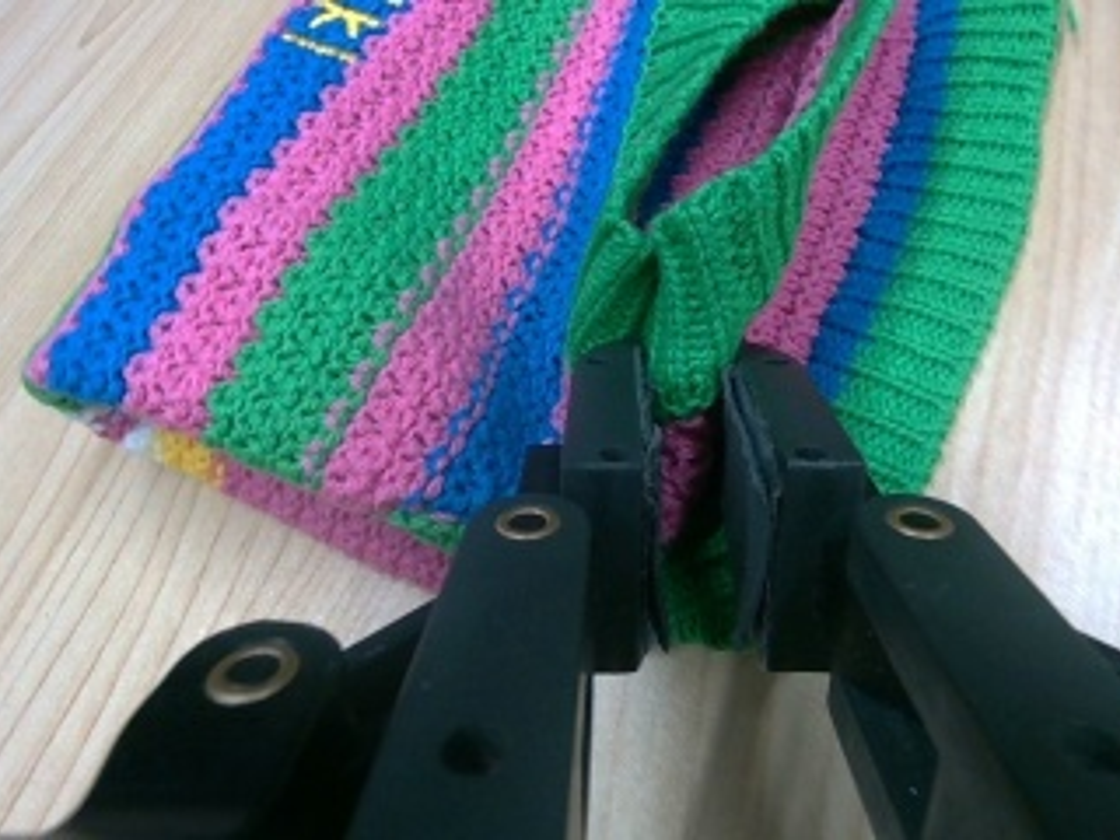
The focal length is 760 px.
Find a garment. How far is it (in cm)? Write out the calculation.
Position in the image: (488, 183)
Endpoints: (57, 322), (988, 322)
Size in pixels = 988 - 57 = 931 px
True size ≈ 13.2 cm
Depth = focal length · true size / size in pixels = 760 · 13.2 / 931 = 10.8 cm
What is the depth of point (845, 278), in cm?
10.9
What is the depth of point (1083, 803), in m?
0.044
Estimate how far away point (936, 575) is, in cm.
6.3
